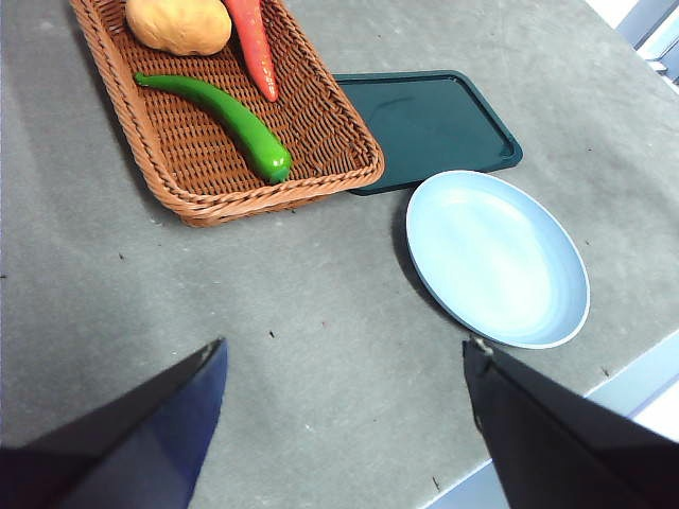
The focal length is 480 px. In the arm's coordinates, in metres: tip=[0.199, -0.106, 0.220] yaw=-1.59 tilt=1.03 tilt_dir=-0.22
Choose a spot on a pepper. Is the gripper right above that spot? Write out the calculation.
Pepper: at (270, 158)
Going straight down, the gripper lands at: (238, 497)
Error right in the image ≈ -0.014 m (measured in the arm's xy plane; from this camera angle, the point appears right of the landing spot)
Error up in the image ≈ 0.242 m
Image right, in the arm's axes = (cos(yaw), sin(yaw)) = (cos(-1.59), sin(-1.59)) = (-0.019, -1.000)
Image up, in the arm's axes = (-sin(yaw), cos(yaw)) = (1.000, -0.019)
Move = error right · image right + error up · image up = -0.014 · (-0.019, -1.000) + 0.242 · (1.000, -0.019) = (0.242, 0.009) m
New position = tip + move = (0.199, -0.106) + (0.242, 0.009) = (0.441, -0.097) m
Distance to move = √(0.242² + 0.009²) = 0.242 m
Lined up (within 0.02 m)? 0.242 ≥ 0.02, so no
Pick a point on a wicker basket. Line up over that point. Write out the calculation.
Wicker basket: at (194, 169)
Going straight down, the gripper lands at: (238, 497)
Error right in the image ≈ -0.071 m
Error up in the image ≈ 0.241 m
Image right, in the arm's axes = (cos(yaw), sin(yaw)) = (cos(-1.59), sin(-1.59)) = (-0.019, -1.000)
Image up, in the arm's axes = (-sin(yaw), cos(yaw)) = (1.000, -0.019)
Move = error right · image right + error up · image up = -0.071 · (-0.019, -1.000) + 0.241 · (1.000, -0.019) = (0.242, 0.066) m
New position = tip + move = (0.199, -0.106) + (0.242, 0.066) = (0.441, -0.040) m
Distance to move = √(0.242² + 0.066²) = 0.251 m
Lined up before the move (within 0.02 m)? 0.251 ≥ 0.02, so no
